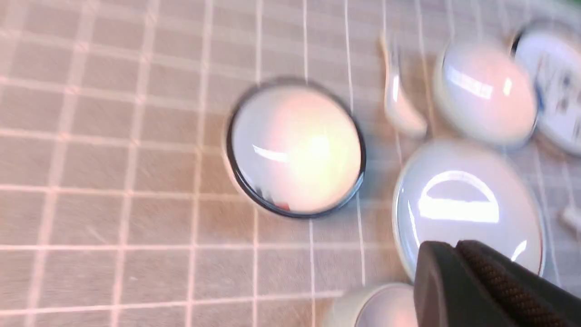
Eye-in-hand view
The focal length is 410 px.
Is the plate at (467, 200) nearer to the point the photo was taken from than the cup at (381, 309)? nope
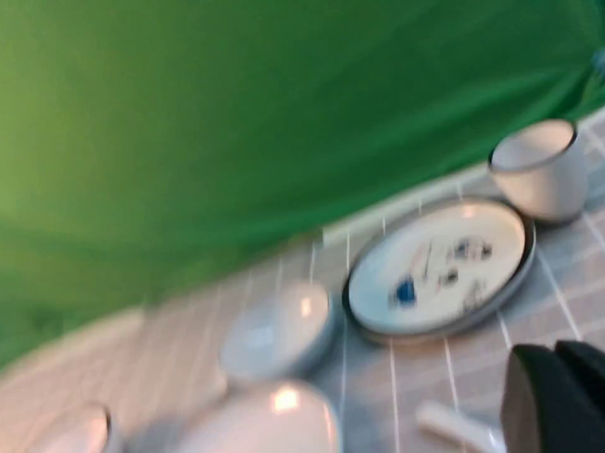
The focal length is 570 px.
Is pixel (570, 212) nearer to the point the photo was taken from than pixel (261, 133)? yep
